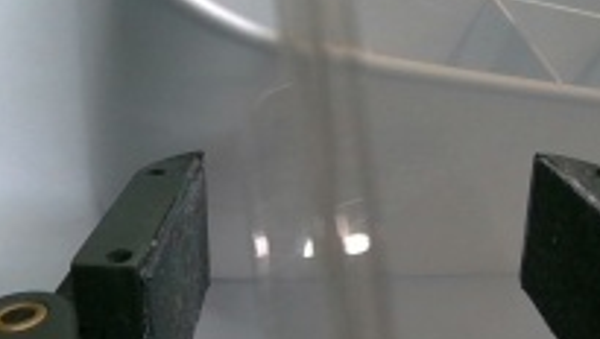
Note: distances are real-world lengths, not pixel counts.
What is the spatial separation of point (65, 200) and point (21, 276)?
2.6 cm

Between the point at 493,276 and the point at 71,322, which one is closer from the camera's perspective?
the point at 71,322

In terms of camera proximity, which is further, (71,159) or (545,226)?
(71,159)

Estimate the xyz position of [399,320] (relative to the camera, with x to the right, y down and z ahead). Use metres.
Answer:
(0.027, 0.040, 0.169)

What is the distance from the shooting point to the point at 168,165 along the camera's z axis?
102mm

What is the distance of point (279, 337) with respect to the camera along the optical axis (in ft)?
0.53

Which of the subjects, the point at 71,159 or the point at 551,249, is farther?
the point at 71,159

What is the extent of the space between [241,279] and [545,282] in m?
0.08

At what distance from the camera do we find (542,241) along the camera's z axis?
0.328 feet

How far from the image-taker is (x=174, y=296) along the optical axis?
8.3cm

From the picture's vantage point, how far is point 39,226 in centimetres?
16.1

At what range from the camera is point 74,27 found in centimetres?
21.9

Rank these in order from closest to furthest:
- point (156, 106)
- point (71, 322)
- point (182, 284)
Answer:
1. point (71, 322)
2. point (182, 284)
3. point (156, 106)

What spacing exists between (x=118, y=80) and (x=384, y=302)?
0.09 m

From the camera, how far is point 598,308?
0.08 meters

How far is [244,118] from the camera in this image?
0.11 metres

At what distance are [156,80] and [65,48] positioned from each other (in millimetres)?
123

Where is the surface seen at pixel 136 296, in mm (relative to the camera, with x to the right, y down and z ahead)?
(-18, 14, 70)

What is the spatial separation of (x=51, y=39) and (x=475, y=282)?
0.16m

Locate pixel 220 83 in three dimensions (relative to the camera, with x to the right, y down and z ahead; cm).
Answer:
(-1.2, -1.3, 9.9)

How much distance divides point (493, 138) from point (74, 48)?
14.6cm

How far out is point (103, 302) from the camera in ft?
0.23

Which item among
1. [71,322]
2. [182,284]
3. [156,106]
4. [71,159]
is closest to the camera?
[71,322]
